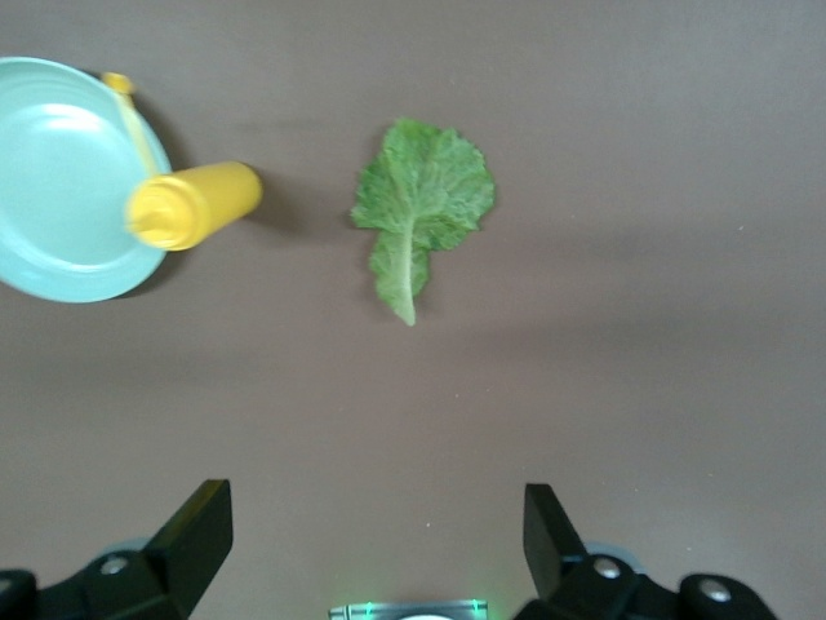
Q: Before approaching the lettuce leaf, how far must I move horizontally and vertically to be lined up?
A: right 2.2 cm and up 13.0 cm
Q: From the tips of the fingers, how far forward along the approach axis is the yellow squeeze bottle at [176, 209]?
A: 14.9 cm
Q: fingers -> the plate at [72, 171]: lateral, vertical, depth?
A: left 28.2 cm, up 15.0 cm and forward 28.4 cm
Q: How should I move, left or right, to get my gripper in line with the yellow squeeze bottle at [176, 209]?
A: left
Q: What distance along the pointing axis separates the jaws from the lettuce leaf?
A: 28.3 cm
Q: In the gripper frame, how far must I translate up or down so I'm aligned with the yellow squeeze bottle at [176, 209]?
A: up 10.5 cm
